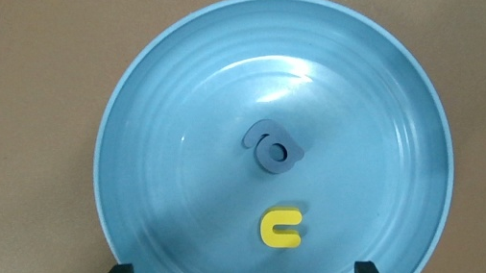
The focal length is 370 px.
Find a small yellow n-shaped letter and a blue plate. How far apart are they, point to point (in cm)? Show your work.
Small yellow n-shaped letter: at (279, 214), depth: about 21.9 cm
Blue plate: at (185, 193), depth: about 22.1 cm
Offset in the image plane: about 5.7 cm
Depth offset = 22.1 - 21.9 = 0.2 cm
Total distance = sqrt(offset in the image plane^2 + depth offset^2) = sqrt(5.7^2 + 0.2^2) = 5.7 cm
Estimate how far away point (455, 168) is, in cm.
23.3
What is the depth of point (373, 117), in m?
0.22
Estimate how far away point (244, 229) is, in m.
0.23
